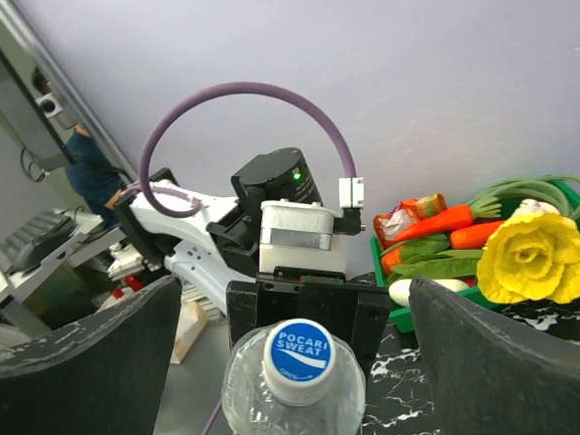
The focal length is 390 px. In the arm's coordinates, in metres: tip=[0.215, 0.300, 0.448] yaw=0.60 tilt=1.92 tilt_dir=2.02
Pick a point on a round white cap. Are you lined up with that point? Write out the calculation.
Round white cap: pixel (299, 356)
Going straight down, the gripper lands at: (325, 339)
Gap right in the image ≈ -0.012 m
Gap up in the image ≈ -0.007 m
Image right, in the arm's axes = (cos(yaw), sin(yaw)) = (cos(0.60), sin(0.60)) = (0.825, 0.565)
Image up, in the arm's axes = (-sin(yaw), cos(yaw)) = (-0.565, 0.825)
Move = gap right · image right + gap up · image up = -0.012 · (0.825, 0.565) + (-0.007) · (-0.565, 0.825) = (-0.006, -0.013) m
New position = tip + move = (0.215, 0.300) + (-0.006, -0.013) = (0.209, 0.287) m
Length of the move = √((-0.006)² + (-0.013)²) = 0.014 m
Lined up (within 0.02 m)? 0.014 < 0.02, so yes
